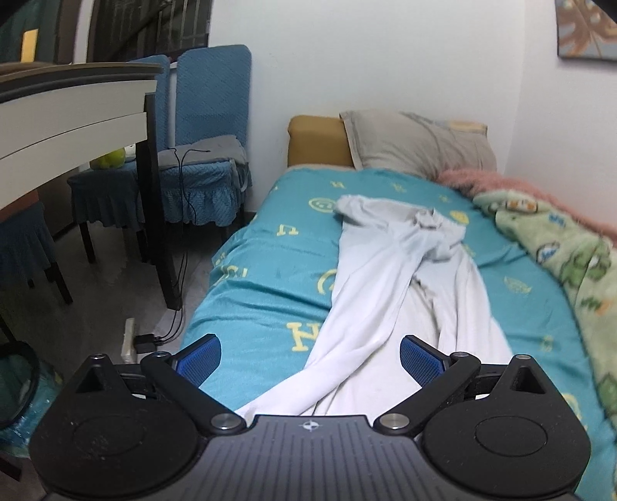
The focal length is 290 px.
Q1. What's the range from the camera to pixel <93, 269>, in cm?
A1. About 100.3 cm.

Q2. which is nearer, pixel <370, 274> or pixel <132, 236>
A2. Pixel <370, 274>.

Q3. How far is pixel <93, 269> away from pixel <262, 320>, in cm?
A3. About 111.3 cm.

Q4. What depth would a depth sensor at the camera report for pixel <306, 384>, in cm?
A4. About 24.6 cm.

Q5. Give the depth of pixel <175, 243> relative to the camera. Use cm.
A5. About 117.6 cm.

Q6. Tell me which of pixel <356, 110> and pixel <262, 320> sits nearer to the lens.
A6. Pixel <262, 320>.

